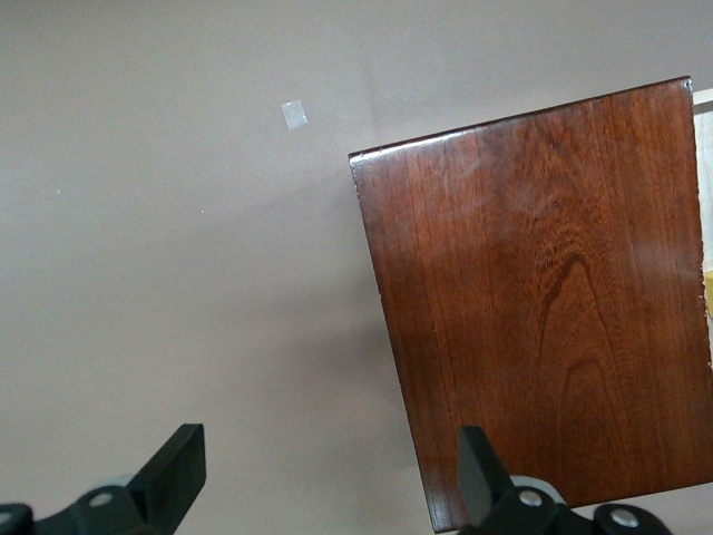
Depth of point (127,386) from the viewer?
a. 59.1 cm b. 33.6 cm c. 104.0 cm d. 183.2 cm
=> a. 59.1 cm
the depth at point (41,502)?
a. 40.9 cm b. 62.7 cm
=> b. 62.7 cm
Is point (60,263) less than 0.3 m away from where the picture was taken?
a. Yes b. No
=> b. No
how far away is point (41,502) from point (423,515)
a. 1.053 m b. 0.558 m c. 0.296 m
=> b. 0.558 m
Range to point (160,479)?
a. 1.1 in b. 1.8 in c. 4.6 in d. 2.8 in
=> c. 4.6 in
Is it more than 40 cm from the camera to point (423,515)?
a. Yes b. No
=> a. Yes
